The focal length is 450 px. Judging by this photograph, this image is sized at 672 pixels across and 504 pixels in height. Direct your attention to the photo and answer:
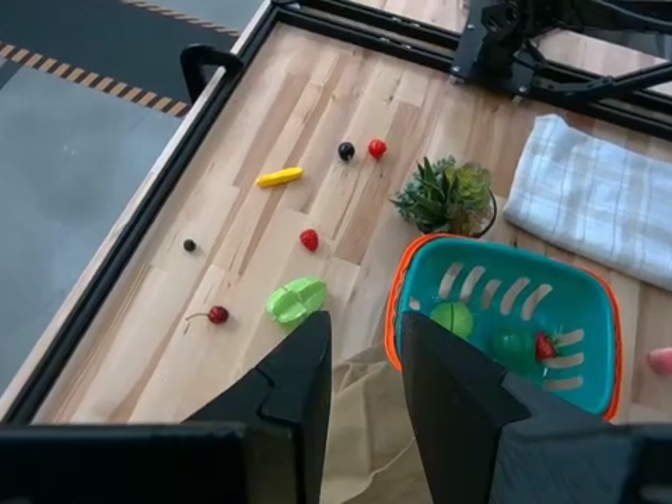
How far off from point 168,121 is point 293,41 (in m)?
1.180

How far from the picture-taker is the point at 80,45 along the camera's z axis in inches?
75.20

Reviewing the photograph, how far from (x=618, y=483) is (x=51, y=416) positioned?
22.90 inches

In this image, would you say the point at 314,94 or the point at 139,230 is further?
the point at 314,94

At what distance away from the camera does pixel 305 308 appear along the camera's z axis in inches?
20.60

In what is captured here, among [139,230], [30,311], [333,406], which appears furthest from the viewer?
[30,311]

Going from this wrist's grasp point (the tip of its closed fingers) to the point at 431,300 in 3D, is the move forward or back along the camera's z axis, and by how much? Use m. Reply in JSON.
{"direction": "forward", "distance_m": 0.428}

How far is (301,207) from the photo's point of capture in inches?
24.45

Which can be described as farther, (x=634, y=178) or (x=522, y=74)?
(x=522, y=74)

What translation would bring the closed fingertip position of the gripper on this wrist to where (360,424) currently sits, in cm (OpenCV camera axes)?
(1.6, 16.1, 36.2)

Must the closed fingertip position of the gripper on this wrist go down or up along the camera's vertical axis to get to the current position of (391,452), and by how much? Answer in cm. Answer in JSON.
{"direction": "down", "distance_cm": 18.6}

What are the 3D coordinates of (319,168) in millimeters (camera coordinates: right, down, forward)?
(-23, -119, 651)

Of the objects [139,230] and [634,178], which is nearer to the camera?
[139,230]

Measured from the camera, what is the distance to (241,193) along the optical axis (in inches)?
24.55

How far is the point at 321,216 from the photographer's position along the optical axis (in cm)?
61.8

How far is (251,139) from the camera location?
2.178 ft

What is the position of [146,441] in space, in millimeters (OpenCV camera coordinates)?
(-14, 14, 34)

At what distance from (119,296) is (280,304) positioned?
204 millimetres

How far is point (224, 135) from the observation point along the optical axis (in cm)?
66.4

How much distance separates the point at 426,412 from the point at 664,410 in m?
0.605

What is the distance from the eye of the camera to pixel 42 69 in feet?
6.038

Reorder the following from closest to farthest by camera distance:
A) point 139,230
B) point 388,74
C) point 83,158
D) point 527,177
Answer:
1. point 139,230
2. point 527,177
3. point 388,74
4. point 83,158

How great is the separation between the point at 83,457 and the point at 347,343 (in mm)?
521

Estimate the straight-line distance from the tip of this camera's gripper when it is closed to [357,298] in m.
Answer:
0.463

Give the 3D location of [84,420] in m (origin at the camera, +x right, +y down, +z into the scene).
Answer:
(-0.275, 0.184, 0.487)

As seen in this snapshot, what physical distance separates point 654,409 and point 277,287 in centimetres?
47.5

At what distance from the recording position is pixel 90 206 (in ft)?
5.209
